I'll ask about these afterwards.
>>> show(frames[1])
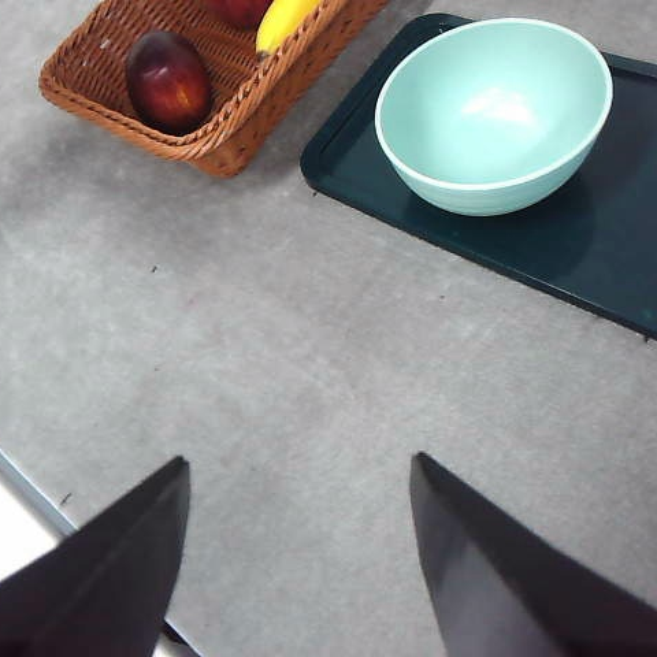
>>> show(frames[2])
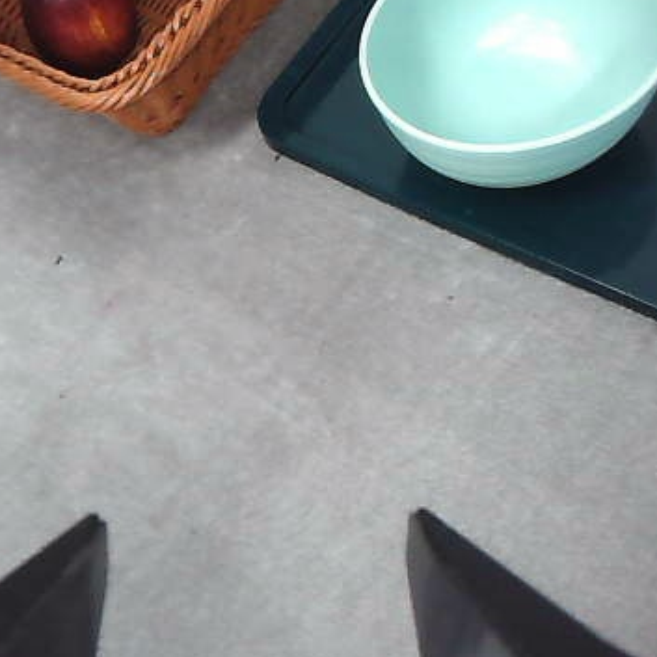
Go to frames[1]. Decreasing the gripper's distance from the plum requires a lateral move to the left.
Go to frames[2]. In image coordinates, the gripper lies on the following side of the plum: right.
